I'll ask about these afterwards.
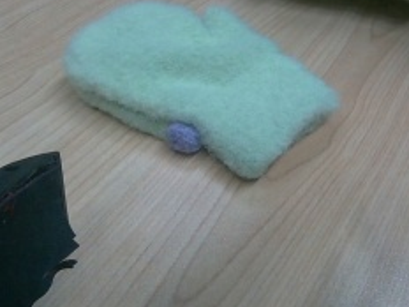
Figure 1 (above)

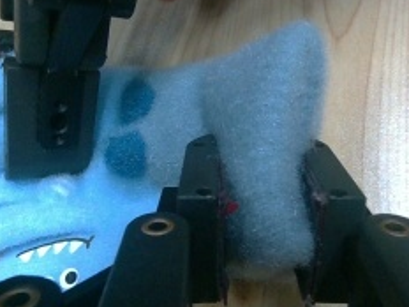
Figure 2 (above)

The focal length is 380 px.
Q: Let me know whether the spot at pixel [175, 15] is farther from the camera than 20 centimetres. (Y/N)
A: N.
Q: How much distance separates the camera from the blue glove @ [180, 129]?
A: 10.0 centimetres.
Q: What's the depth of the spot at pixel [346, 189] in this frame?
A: 7.4 centimetres.
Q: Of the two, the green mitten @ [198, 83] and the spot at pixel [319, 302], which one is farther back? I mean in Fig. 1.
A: The green mitten @ [198, 83].
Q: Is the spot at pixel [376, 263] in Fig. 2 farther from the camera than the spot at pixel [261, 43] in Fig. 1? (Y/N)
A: N.
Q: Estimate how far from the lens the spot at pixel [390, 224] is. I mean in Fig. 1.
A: 13.7 centimetres.
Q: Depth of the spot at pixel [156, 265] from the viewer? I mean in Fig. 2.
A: 6.1 centimetres.
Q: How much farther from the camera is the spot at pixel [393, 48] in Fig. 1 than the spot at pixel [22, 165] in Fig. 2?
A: 10.5 centimetres.
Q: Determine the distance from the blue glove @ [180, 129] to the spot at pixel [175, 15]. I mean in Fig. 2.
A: 7.8 centimetres.
